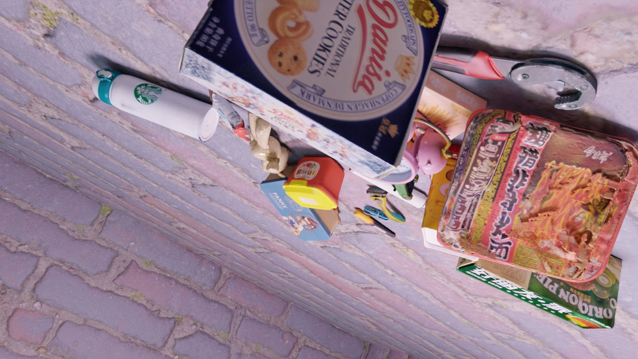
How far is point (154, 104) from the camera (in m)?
0.77
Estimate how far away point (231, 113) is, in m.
0.74
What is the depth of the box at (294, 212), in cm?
91.6
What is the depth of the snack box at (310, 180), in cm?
82.1
